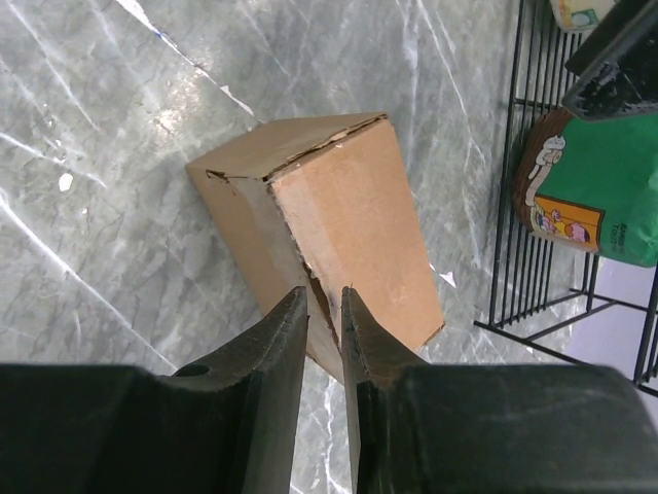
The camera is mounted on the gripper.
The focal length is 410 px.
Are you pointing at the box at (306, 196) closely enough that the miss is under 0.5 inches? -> nope
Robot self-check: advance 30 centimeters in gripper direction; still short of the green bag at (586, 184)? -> nope
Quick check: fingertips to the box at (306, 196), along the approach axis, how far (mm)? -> 21
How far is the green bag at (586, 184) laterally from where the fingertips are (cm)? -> right: 20.0
